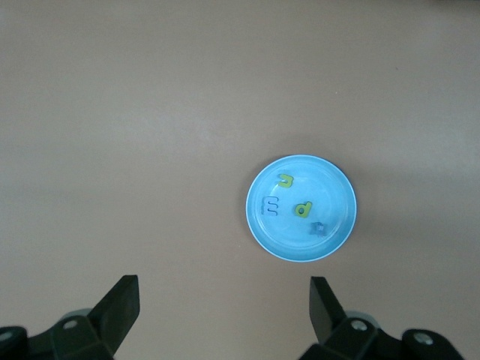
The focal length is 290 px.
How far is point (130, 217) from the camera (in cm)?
59.8
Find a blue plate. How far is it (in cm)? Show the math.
Location: (301, 199)
Edges: (246, 208), (355, 208)
Size in pixels = 355 - 246 = 109 px
Real size ≈ 20.0 cm
Distance from the camera = focal length * real size / size in pixels = 290 * 20.0 / 109 = 53.2 cm
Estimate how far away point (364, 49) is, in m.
0.516
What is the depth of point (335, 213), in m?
0.547
